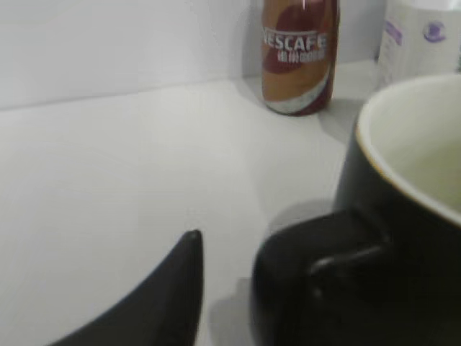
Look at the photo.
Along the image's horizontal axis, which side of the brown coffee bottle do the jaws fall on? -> left
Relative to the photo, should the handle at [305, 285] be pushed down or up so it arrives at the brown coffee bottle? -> up
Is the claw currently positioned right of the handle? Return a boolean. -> false
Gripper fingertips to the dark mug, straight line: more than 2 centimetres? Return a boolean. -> true
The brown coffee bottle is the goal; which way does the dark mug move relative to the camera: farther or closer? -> farther
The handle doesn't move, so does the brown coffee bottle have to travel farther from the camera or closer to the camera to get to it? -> closer
